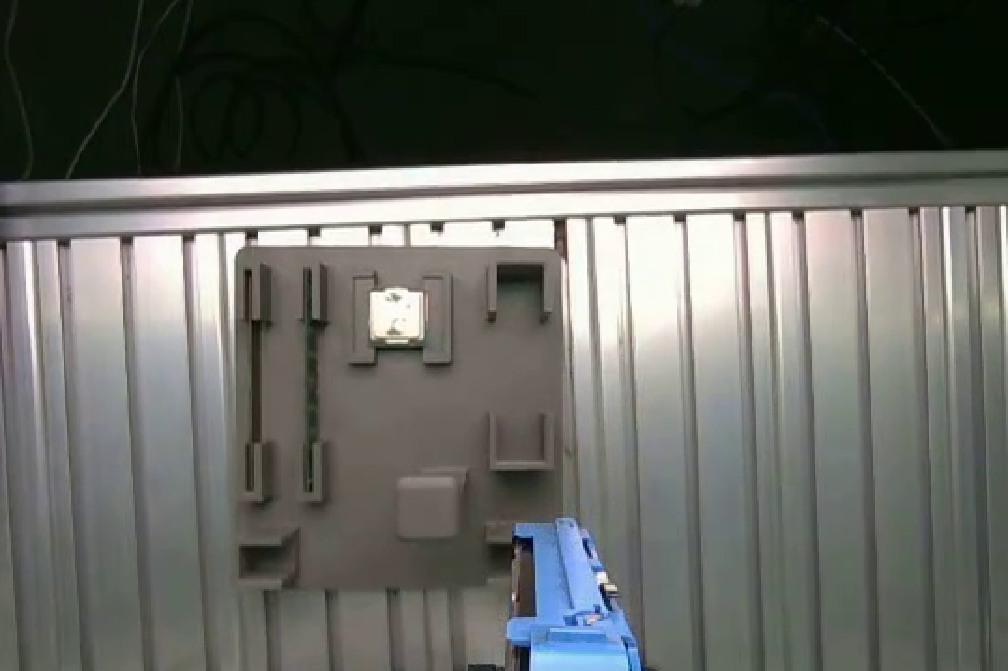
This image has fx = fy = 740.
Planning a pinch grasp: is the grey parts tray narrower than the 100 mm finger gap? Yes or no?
No
